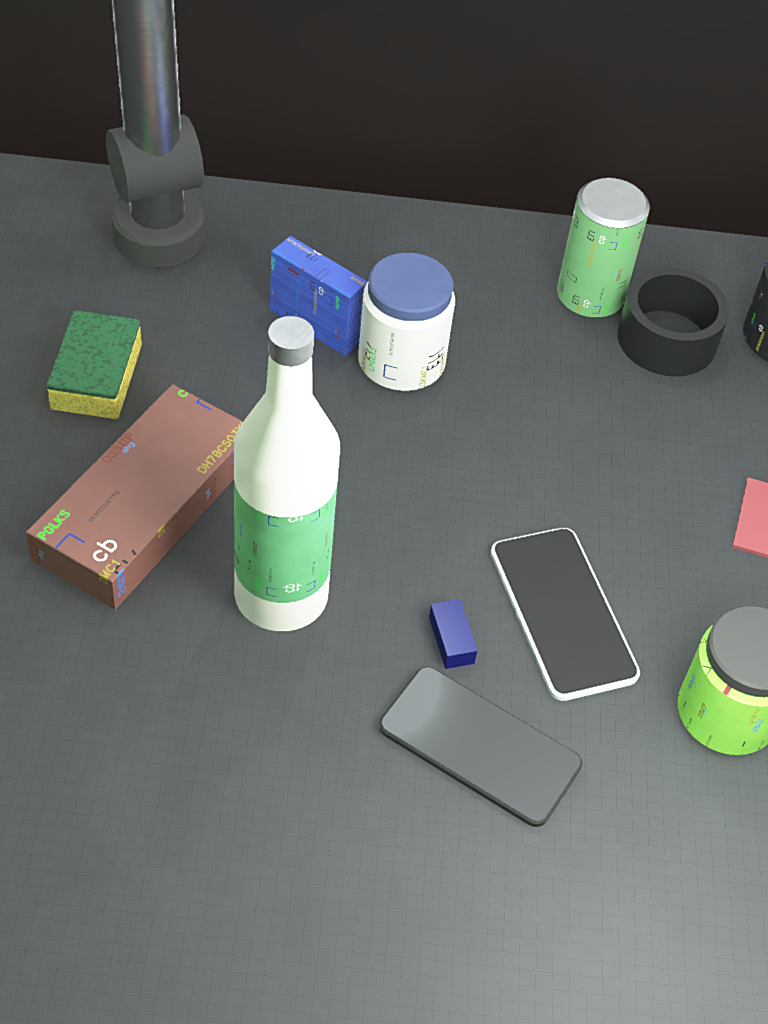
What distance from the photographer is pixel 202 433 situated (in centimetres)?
130.8

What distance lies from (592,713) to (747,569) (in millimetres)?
205

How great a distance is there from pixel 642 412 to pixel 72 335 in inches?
20.34

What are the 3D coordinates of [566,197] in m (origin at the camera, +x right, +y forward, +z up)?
(0.216, 1.835, 0.371)

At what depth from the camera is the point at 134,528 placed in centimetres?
124.2

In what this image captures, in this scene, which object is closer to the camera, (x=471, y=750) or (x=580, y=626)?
(x=471, y=750)

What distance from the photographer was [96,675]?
120.3 centimetres

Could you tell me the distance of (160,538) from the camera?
4.109ft

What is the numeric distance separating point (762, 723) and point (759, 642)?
0.205 feet

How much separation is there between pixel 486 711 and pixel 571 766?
0.08 metres

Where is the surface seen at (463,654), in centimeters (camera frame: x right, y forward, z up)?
(6.2, 121.9, -11.2)

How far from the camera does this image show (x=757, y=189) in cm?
180.3

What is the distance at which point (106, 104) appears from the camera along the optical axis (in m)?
1.78

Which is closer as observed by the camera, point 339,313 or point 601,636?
point 601,636

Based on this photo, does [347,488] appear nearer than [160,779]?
No

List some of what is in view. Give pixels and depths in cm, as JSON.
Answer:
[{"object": "phone", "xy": [564, 614], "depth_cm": 126.1}]

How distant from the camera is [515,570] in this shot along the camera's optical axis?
1284 mm

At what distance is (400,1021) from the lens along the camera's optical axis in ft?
3.46
